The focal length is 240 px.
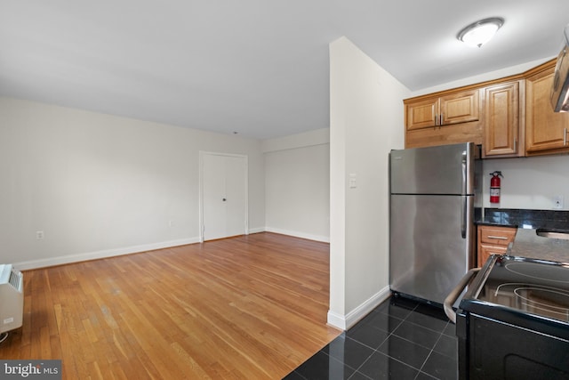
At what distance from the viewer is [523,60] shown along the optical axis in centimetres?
238

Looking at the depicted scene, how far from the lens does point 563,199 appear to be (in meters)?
2.34

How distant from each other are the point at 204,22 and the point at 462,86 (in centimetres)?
262

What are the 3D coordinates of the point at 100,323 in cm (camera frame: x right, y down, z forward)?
(-163, 119, 217)

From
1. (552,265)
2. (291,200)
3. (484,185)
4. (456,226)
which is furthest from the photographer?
(291,200)

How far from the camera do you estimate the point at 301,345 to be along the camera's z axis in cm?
187

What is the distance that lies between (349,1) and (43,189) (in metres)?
4.67

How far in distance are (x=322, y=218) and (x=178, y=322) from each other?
3715 millimetres

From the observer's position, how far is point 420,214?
8.21 ft

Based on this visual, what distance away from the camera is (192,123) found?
4.79 meters

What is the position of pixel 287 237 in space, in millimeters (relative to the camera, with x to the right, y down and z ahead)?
(76, 1145, 5930)

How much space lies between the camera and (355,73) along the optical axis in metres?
2.19

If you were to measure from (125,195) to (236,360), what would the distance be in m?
3.82

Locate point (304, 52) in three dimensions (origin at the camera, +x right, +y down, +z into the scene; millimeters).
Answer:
(189, -1295, 2309)

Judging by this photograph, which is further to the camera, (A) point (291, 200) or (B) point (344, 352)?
(A) point (291, 200)

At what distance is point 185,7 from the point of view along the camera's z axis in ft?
5.66

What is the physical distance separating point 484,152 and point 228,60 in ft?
8.98

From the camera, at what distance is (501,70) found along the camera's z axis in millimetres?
2553

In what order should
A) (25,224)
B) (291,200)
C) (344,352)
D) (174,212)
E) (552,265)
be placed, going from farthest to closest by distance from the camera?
(291,200) → (174,212) → (25,224) → (344,352) → (552,265)

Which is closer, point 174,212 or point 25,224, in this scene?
point 25,224

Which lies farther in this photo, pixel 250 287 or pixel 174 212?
pixel 174 212

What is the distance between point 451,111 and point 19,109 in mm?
5631

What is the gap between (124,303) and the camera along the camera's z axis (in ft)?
8.30
